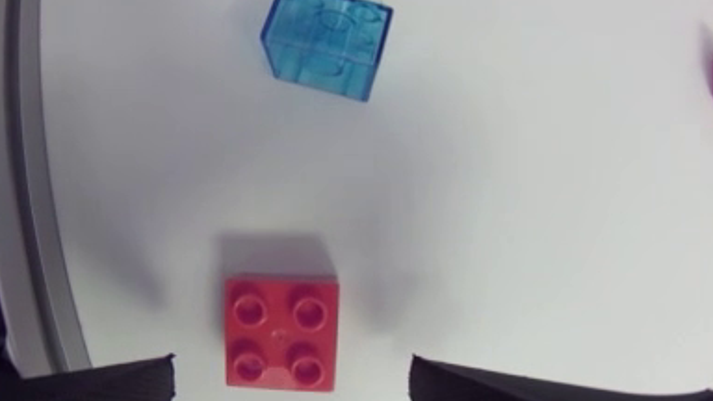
What's the red brick at x=283, y=325's width (m)? Number only.
0.032
the depth at the blue brick at x=327, y=39 (m)? Number only.
0.098
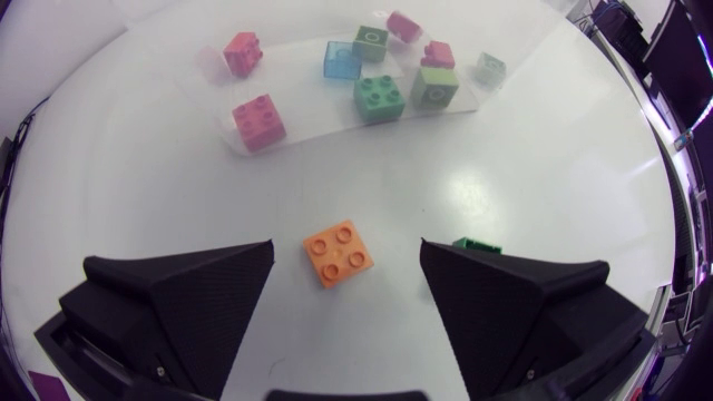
What's the orange brick's width (m)? Number only.
0.033
the depth at the orange brick (m)? Number only.
0.141
